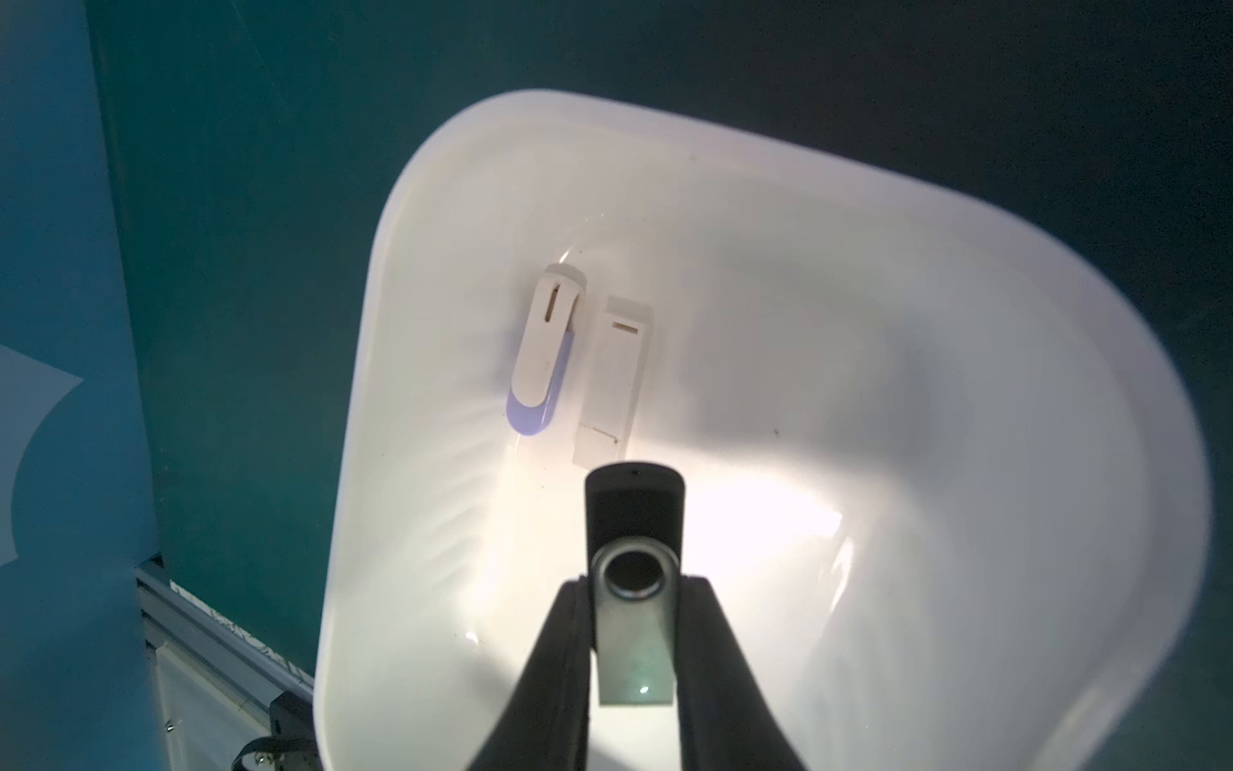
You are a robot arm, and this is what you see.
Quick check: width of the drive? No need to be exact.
17 mm
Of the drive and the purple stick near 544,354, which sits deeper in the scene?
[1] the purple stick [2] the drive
1
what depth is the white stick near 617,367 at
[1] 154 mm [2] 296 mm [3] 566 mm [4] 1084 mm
1
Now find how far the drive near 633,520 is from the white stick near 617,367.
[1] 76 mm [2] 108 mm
1
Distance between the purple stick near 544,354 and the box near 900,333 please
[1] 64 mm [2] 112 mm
2
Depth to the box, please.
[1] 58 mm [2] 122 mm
2
